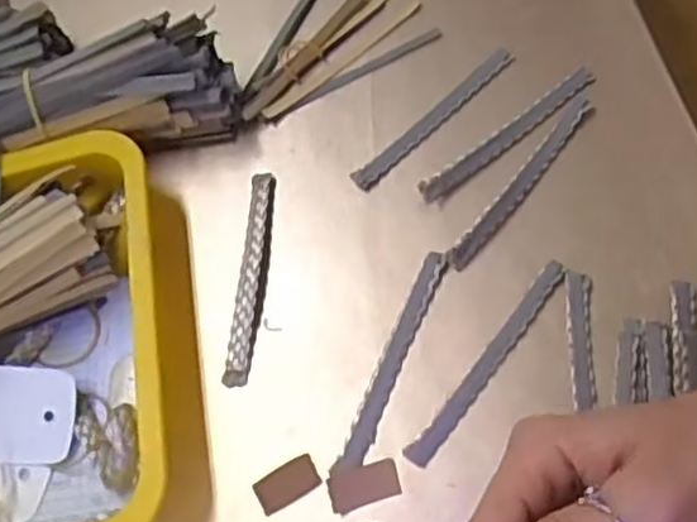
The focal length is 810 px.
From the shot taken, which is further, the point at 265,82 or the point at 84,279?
the point at 265,82

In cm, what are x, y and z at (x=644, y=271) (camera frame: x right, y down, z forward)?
(17.4, 0.6, 45.7)

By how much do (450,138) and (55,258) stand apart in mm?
247

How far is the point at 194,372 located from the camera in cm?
48.9

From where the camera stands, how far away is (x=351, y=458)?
0.447 m

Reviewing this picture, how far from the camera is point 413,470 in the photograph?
43.8 cm

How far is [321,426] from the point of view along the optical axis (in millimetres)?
459

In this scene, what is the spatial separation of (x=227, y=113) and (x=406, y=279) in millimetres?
167

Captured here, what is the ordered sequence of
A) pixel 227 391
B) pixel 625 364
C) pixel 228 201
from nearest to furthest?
1. pixel 625 364
2. pixel 227 391
3. pixel 228 201

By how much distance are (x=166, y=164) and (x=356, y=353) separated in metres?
0.193

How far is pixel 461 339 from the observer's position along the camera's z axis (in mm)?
461

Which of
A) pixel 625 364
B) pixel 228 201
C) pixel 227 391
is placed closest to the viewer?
pixel 625 364

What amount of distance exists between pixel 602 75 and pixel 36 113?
364 millimetres

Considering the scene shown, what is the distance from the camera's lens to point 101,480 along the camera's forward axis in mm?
474

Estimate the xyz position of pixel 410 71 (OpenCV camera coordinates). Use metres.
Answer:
(0.044, -0.133, 0.562)

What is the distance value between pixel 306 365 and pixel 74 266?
144mm

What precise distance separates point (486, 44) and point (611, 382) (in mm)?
250

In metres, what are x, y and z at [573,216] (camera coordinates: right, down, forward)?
(0.137, -0.027, 0.477)

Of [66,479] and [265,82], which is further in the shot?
[265,82]

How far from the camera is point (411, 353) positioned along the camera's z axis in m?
0.468

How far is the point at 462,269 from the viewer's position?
0.479m

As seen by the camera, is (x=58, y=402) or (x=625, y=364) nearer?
(x=625, y=364)

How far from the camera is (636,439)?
0.251m
